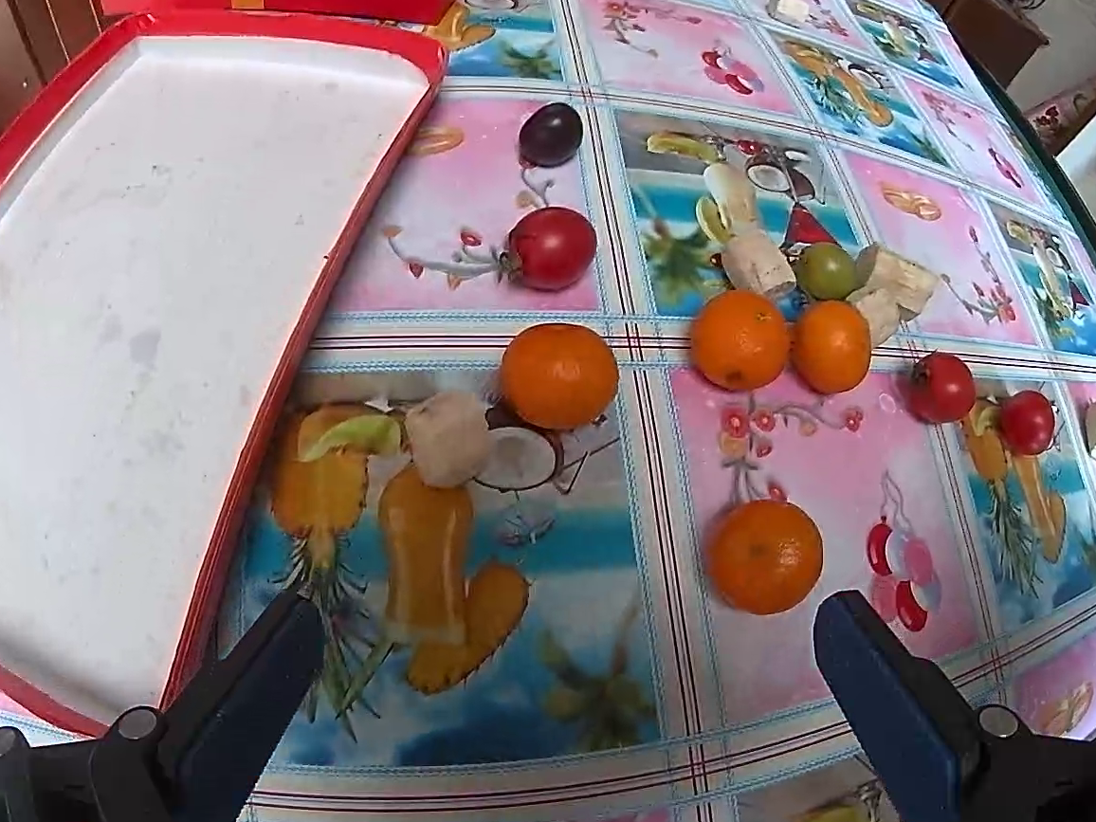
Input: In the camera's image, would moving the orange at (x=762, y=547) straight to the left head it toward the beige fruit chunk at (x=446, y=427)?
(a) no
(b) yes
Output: b
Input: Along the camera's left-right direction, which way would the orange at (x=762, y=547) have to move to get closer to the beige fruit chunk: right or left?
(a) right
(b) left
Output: b
